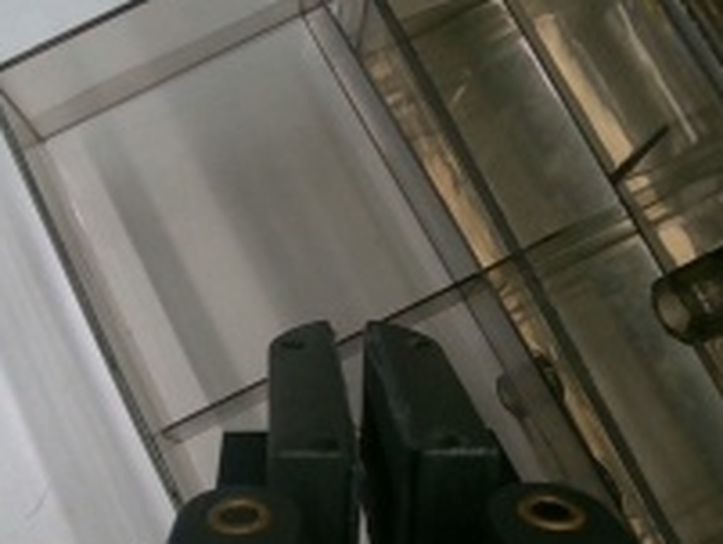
Which is more close to camera, the point at (x=368, y=102) or the point at (x=16, y=480)?
That's the point at (x=16, y=480).
I need to know if the point at (x=156, y=160) is closer than 300 mm to the camera. Yes or no?
Yes.
Range to the point at (x=88, y=275)?
188 mm, roughly.
Distance of the point at (x=30, y=59) from the lens?
Estimated at 204 mm.
Tell me the distance from the camera to the point at (x=444, y=452).
About 72 mm.
